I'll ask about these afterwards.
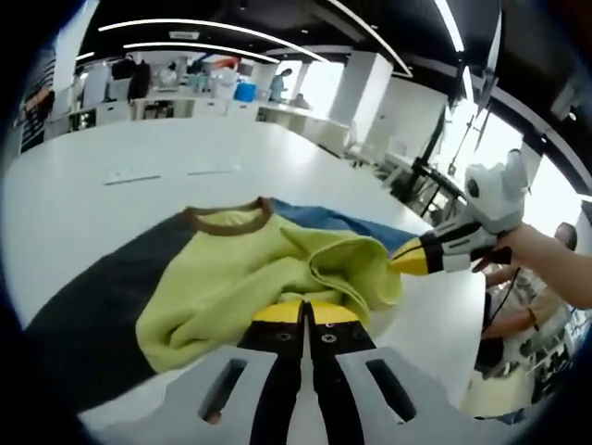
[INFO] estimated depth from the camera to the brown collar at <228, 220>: 25.8 centimetres
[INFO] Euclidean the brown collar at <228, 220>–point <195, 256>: 7.8 centimetres
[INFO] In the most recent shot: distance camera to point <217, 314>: 13.3 centimetres
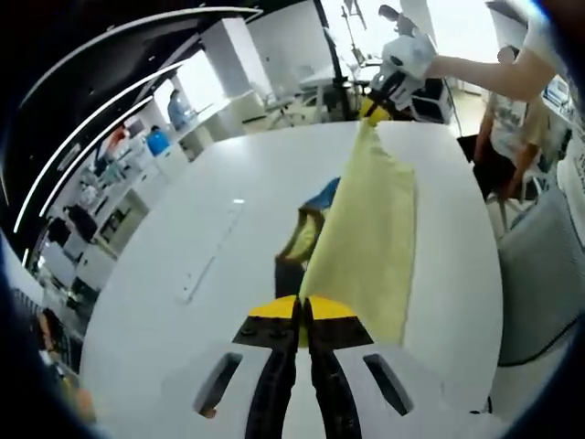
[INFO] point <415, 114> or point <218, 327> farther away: Point <415, 114>
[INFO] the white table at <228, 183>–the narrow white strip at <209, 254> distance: 27.1 centimetres
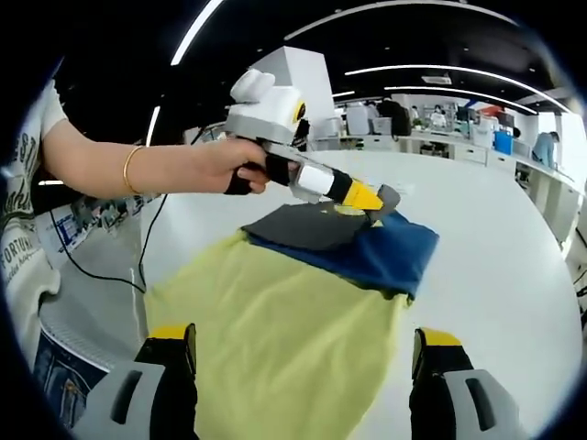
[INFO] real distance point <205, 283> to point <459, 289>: 34.3 centimetres
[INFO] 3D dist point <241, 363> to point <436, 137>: 276.5 centimetres
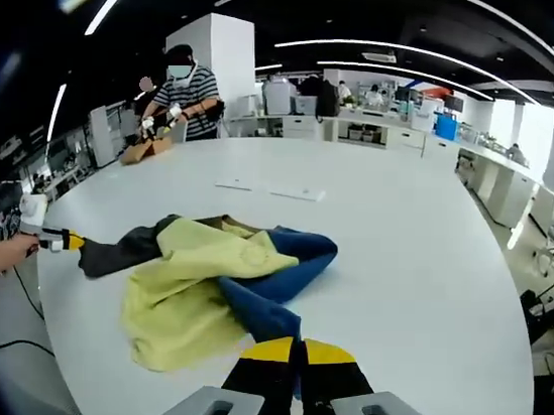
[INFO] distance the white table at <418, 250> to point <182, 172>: 77.2 centimetres
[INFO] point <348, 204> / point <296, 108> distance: 221.9 centimetres
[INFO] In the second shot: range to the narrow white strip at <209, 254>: 40.5 centimetres
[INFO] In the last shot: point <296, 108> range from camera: 232.8 centimetres
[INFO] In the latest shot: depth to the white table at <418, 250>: 30.1 centimetres
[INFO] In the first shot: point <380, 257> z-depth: 20.0 centimetres
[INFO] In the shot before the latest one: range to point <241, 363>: 15.4 centimetres
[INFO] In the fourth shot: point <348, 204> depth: 44.6 centimetres
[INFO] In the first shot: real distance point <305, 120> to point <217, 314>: 296.3 centimetres
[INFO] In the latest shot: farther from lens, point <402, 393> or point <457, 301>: Point <457, 301>
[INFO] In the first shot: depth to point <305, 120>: 267.1 centimetres
